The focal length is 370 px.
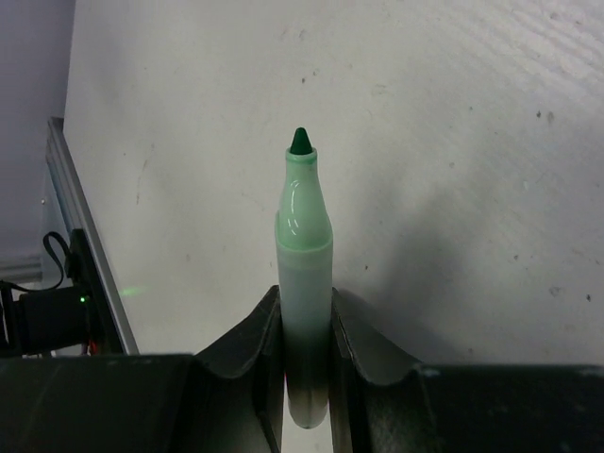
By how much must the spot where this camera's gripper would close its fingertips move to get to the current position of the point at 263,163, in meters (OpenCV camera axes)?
(-0.020, -0.050, 0.026)

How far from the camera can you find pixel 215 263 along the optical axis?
0.711 ft

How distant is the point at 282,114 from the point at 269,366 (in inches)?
4.79

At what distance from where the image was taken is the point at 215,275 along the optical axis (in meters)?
0.22

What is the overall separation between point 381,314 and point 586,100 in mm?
86

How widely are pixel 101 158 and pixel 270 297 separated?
12.88 inches

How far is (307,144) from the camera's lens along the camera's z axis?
82mm

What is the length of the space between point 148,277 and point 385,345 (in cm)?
26.0

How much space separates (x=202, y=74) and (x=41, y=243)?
618mm

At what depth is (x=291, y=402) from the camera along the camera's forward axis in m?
0.12

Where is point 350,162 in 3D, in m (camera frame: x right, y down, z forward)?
(0.015, -0.026, 0.138)

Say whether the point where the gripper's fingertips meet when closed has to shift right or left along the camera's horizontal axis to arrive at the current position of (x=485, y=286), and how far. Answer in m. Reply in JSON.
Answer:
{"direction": "right", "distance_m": 0.052}

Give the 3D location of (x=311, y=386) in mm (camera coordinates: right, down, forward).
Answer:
(1, 47, 113)

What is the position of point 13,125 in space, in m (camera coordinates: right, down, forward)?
(-0.400, -0.144, 0.496)

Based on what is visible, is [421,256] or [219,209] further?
[219,209]

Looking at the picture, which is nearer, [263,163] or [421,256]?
[421,256]

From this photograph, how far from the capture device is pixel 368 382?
41 mm

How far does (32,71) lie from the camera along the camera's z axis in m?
0.46

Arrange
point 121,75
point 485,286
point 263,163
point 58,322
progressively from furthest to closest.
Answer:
point 58,322, point 121,75, point 263,163, point 485,286

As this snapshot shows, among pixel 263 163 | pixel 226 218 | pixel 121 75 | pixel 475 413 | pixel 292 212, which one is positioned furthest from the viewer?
pixel 121 75

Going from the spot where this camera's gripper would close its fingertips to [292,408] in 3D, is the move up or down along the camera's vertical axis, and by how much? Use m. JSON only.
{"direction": "down", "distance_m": 0.039}

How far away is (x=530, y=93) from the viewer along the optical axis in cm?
9.4

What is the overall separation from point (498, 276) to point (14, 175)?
0.67m

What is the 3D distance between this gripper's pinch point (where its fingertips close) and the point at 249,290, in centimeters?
5.5

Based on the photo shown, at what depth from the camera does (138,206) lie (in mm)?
302

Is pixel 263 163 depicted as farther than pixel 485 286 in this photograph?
Yes

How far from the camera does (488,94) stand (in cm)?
10.1
